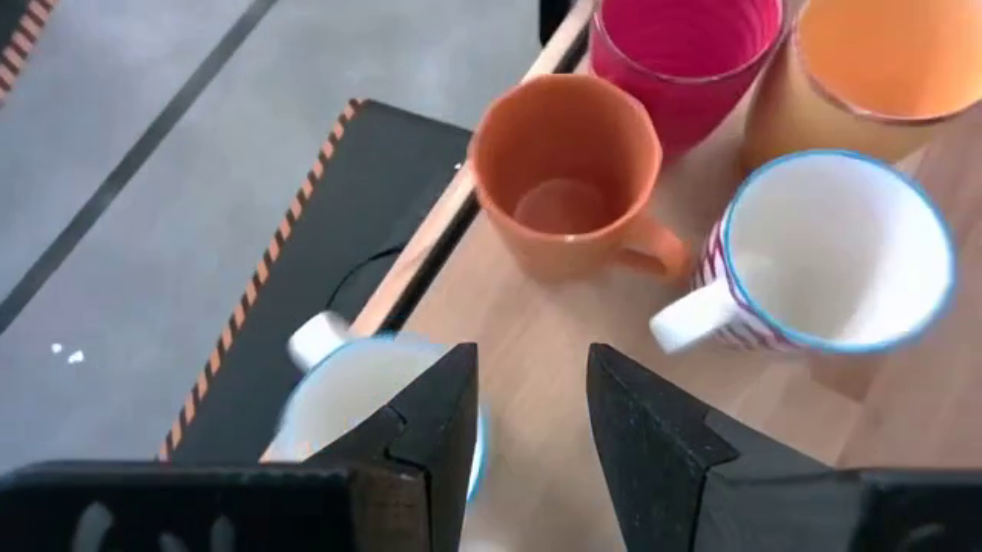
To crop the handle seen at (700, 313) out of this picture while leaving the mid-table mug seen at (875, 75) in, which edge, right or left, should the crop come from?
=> Left.
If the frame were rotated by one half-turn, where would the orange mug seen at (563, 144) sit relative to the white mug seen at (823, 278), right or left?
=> Right.
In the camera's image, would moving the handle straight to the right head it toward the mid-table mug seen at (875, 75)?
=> Yes.
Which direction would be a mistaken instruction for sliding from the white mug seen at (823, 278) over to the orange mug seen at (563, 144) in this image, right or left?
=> Right.
